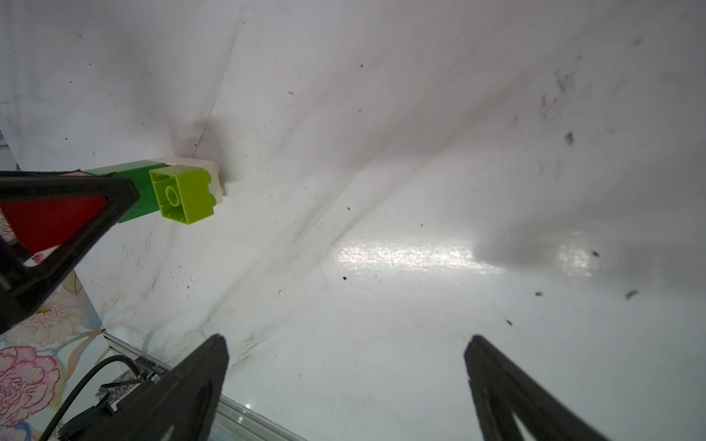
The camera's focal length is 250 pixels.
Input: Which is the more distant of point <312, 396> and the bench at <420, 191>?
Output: Point <312, 396>.
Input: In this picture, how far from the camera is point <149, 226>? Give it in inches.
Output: It's roughly 11.3 in from the lens.
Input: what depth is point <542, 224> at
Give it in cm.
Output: Point <542, 224> sits about 10.5 cm away.
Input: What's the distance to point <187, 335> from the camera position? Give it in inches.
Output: The depth is 13.4 in.
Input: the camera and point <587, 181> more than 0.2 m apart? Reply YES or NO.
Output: NO.
